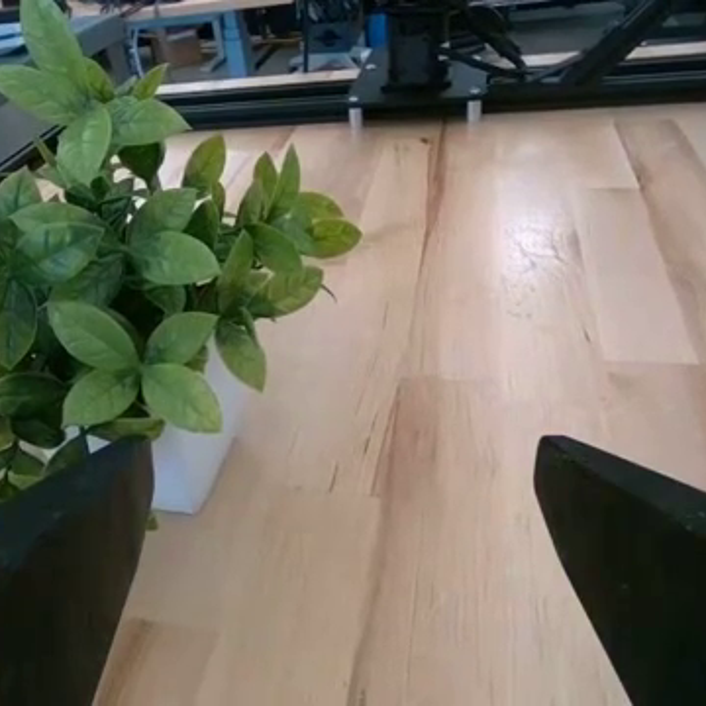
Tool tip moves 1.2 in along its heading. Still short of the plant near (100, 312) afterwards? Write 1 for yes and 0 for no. 1
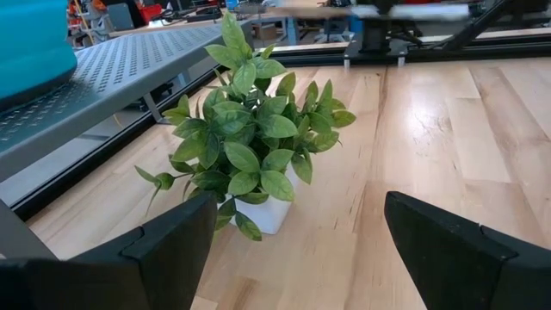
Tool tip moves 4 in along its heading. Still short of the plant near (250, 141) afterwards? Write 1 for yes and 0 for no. 0
